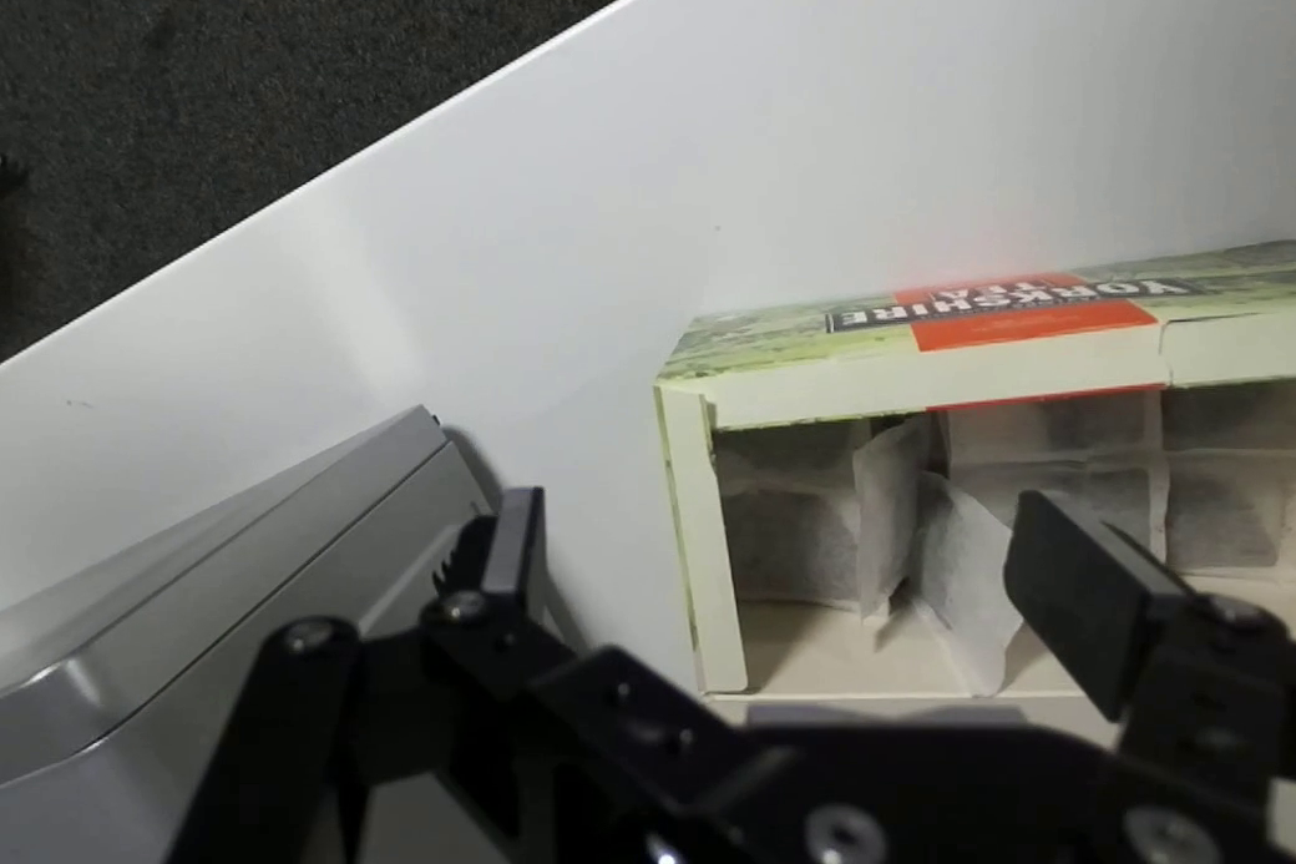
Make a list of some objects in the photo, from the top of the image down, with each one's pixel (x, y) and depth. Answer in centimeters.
1. white tea bag: [1114, 424]; 34.4 cm
2. white tea bag: [887, 468]; 35.9 cm
3. white tea bag: [961, 547]; 37.9 cm

